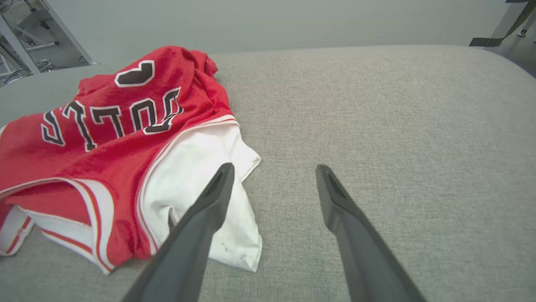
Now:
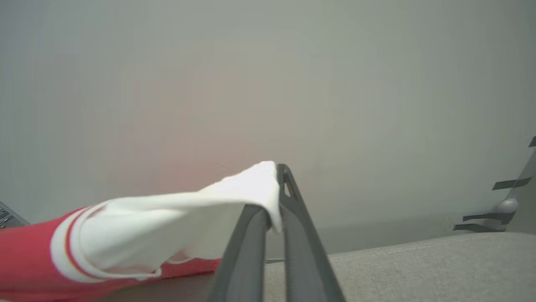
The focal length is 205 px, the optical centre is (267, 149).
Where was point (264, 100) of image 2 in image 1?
out of view
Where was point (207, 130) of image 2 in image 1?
out of view
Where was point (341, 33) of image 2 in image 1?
out of view
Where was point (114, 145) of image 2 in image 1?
out of view
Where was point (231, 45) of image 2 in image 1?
out of view
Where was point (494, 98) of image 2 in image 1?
out of view
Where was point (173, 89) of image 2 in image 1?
out of view
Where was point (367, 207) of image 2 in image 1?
[385, 45]
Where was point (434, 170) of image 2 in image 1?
[449, 13]
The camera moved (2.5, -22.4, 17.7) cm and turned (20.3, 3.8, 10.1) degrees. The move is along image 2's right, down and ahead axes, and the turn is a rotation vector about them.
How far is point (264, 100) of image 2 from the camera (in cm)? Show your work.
Match in image 1: out of view, so can't triangulate
Depth by eye ~ 28.9 cm
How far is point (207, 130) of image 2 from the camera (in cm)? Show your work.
Match in image 1: out of view, so can't triangulate
Depth by eye ~ 31.9 cm
